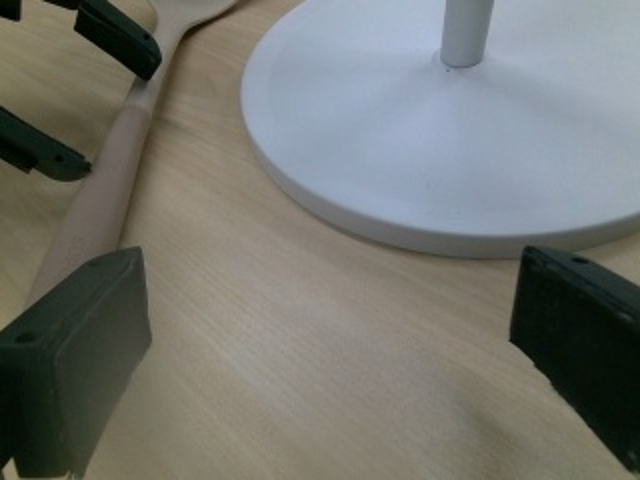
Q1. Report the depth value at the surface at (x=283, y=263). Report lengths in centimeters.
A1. 15.6 centimeters

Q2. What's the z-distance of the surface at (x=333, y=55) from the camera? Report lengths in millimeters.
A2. 213 millimeters

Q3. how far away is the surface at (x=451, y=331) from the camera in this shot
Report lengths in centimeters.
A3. 13.4 centimeters

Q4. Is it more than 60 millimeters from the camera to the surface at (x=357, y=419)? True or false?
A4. True

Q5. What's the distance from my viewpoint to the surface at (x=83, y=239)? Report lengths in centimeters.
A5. 15.3 centimeters

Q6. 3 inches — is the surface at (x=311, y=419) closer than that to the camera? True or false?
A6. False

